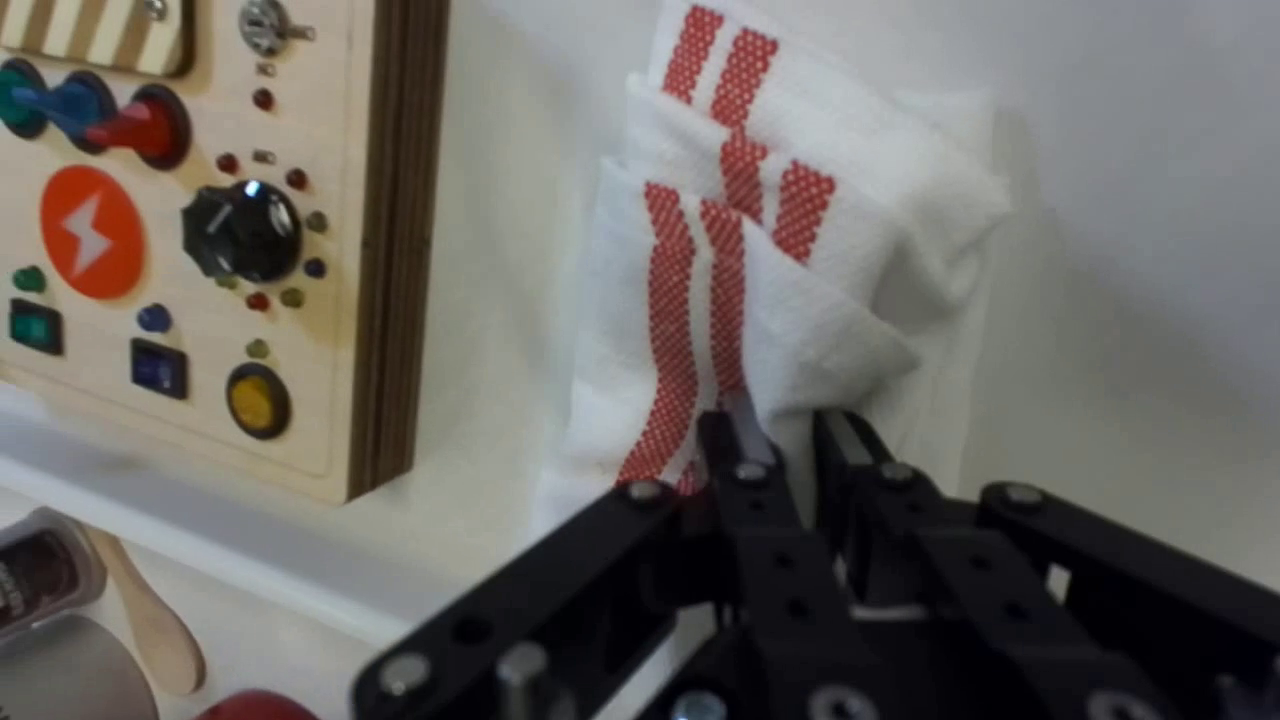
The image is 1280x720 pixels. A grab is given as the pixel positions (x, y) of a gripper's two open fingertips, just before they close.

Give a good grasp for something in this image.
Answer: [[84, 102], [204, 158]]

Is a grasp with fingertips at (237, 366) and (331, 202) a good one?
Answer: No

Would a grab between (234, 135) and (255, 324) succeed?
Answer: Yes

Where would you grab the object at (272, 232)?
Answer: [[235, 141], [269, 318]]

